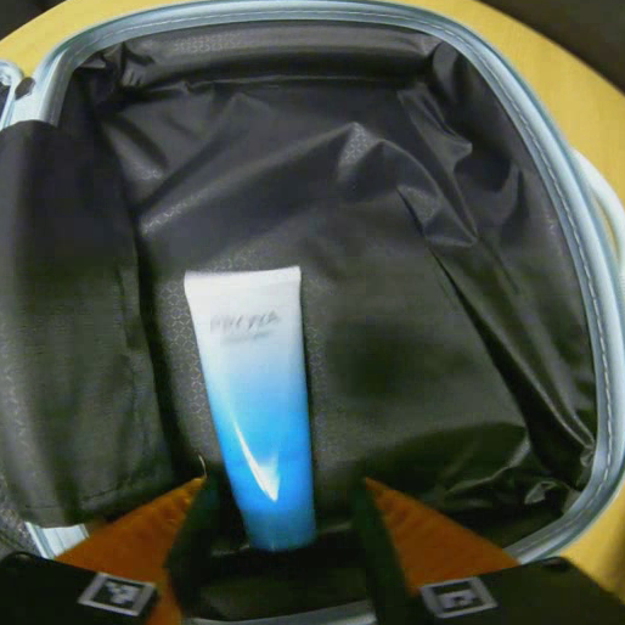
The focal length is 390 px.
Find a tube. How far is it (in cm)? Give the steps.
Pixel: (247, 322)
Opposite edges: (211, 413), (306, 407)
Size in the image = sqrt((306 - 211)^2 + (413 - 407)^2) = 95 px
Actual size: about 3.6 cm
Depth = focal length * actual size / size in the image = 390 * 3.6 / 95 = 14.8 cm
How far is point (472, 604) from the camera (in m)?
0.053
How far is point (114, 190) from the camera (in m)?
0.156
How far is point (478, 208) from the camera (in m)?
0.180
